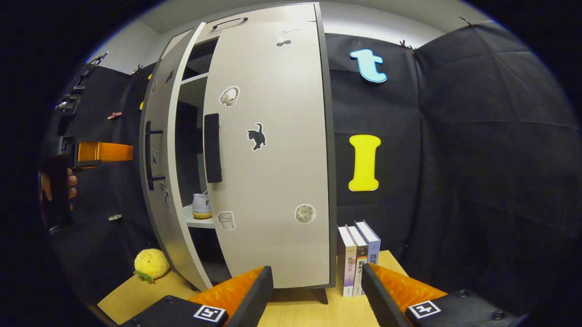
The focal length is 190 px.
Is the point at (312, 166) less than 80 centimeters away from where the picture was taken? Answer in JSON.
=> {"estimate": true}
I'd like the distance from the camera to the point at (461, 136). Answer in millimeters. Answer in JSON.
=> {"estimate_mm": 555}
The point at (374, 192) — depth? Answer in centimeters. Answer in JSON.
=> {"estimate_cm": 84.4}
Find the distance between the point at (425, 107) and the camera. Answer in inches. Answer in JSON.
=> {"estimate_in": 31.1}
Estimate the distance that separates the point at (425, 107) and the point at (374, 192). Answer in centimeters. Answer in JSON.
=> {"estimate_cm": 63.2}
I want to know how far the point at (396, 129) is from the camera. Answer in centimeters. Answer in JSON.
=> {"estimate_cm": 83.6}
